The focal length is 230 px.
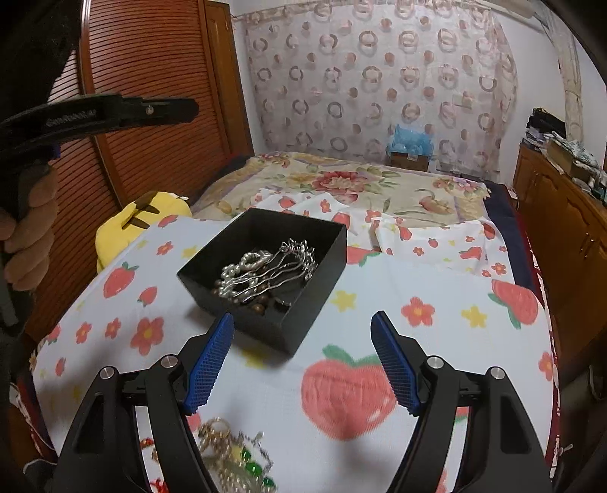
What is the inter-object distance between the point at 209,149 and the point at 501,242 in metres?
1.400

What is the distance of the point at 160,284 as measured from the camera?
0.928ft

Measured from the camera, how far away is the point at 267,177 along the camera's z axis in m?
1.143

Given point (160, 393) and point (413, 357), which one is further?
point (413, 357)

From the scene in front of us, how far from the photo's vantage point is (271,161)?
128.3cm

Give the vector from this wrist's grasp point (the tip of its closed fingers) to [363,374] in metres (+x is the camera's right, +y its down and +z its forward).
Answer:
(0.049, 0.061, 0.041)

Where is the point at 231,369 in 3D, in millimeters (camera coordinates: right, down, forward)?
(-64, 103, 187)

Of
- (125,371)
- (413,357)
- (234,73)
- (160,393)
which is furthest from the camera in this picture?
(234,73)

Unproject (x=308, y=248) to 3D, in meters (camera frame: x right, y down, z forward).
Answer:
(0.007, -0.008, 0.262)

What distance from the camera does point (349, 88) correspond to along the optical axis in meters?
1.501

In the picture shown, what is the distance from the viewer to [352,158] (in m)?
1.908

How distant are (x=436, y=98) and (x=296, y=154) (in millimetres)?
1217

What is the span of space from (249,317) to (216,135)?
49.76 inches

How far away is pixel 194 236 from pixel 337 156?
74.03 inches

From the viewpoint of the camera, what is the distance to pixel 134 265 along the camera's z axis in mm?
326

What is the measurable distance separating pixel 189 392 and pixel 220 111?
1383mm

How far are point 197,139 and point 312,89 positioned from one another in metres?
1.192

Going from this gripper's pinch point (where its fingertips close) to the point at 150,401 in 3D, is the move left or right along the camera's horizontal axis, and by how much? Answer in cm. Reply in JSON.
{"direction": "left", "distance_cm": 4.9}

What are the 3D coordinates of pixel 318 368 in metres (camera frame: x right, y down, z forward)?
(0.013, 0.095, 0.181)

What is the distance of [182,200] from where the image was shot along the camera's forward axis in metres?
0.710

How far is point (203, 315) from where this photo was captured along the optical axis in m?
0.237

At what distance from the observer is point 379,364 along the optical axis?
0.174m

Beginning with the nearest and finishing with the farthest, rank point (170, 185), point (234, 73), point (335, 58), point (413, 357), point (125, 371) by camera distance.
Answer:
point (413, 357)
point (125, 371)
point (170, 185)
point (335, 58)
point (234, 73)

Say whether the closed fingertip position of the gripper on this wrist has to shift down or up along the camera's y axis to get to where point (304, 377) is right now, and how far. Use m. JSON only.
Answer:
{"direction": "down", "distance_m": 0.065}

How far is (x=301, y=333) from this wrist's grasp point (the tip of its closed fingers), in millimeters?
73

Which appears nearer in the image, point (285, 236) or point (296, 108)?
point (285, 236)
